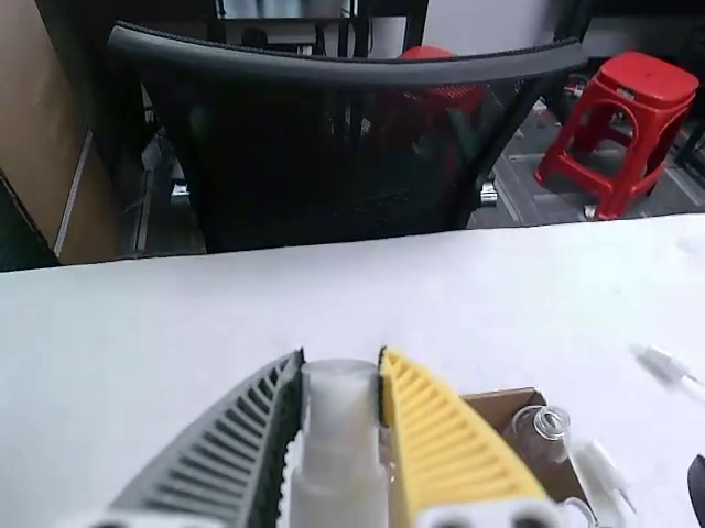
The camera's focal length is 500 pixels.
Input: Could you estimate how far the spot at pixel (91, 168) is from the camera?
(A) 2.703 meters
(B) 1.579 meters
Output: B
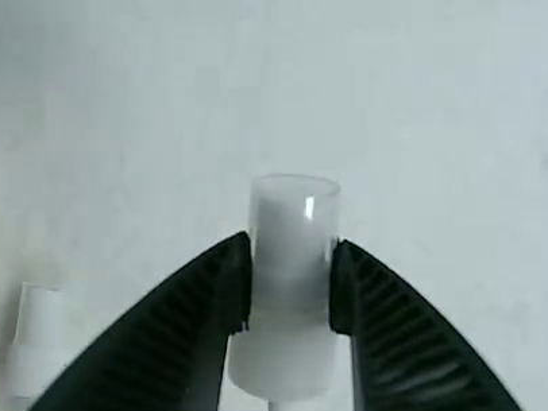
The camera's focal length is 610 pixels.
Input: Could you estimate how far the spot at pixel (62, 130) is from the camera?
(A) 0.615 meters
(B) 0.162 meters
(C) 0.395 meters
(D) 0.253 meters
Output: D
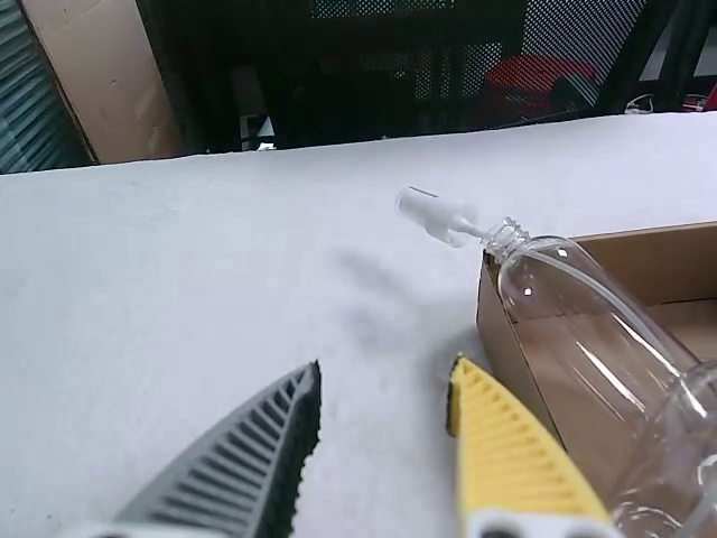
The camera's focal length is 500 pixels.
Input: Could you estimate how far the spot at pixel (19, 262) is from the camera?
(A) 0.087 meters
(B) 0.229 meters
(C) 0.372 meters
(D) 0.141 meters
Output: C
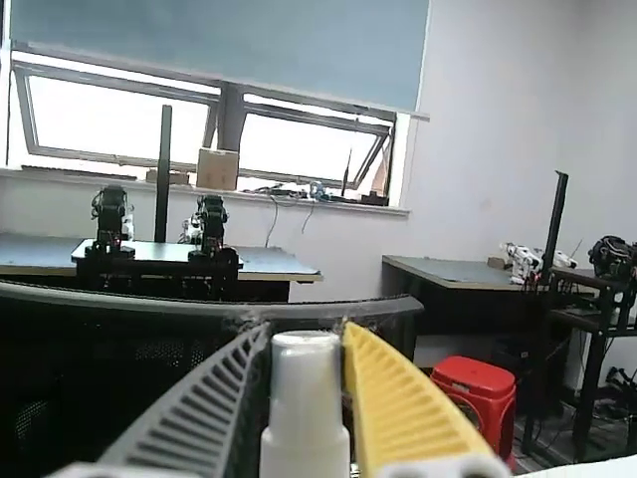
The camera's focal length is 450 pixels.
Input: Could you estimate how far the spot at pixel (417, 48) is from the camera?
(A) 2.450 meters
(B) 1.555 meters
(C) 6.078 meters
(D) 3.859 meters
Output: A
